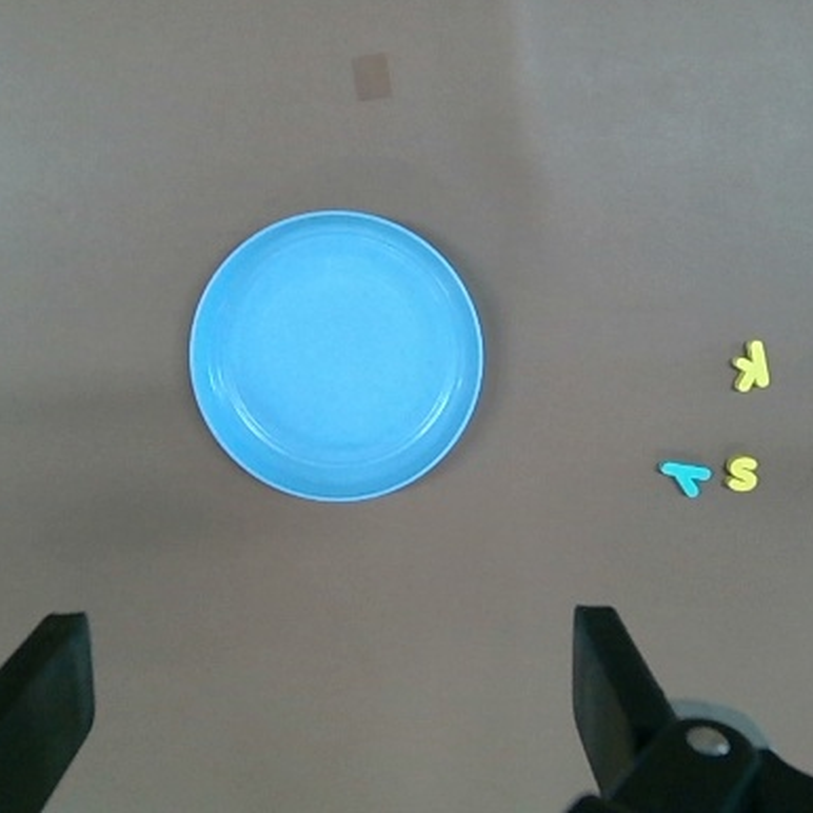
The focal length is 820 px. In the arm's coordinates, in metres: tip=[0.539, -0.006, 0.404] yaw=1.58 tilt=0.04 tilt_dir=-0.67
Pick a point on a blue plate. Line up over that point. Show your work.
Blue plate: pixel (338, 357)
Where the gripper would land: (387, 338)
Error right in the picture ≈ -0.034 m
Error up in the picture ≈ -0.013 m
Picture right, in the arm's axes = (cos(yaw), sin(yaw)) = (cos(1.58), sin(1.58)) = (-0.009, 1.000)
Picture up, in the arm's axes = (-sin(yaw), cos(yaw)) = (-1.000, -0.009)
Move = error right * picture right + error up * picture up = -0.034 * (-0.009, 1.000) + (-0.013) * (-1.000, -0.009) = (0.013, -0.034) m
Target = tip + move = (0.539, -0.006) + (0.013, -0.034) = (0.552, -0.040) m
Distance to move = sqrt(0.013^2 + (-0.034)^2) = 0.036 m
Lined up already (within 0.02 m)? 0.036 >= 0.02, so no
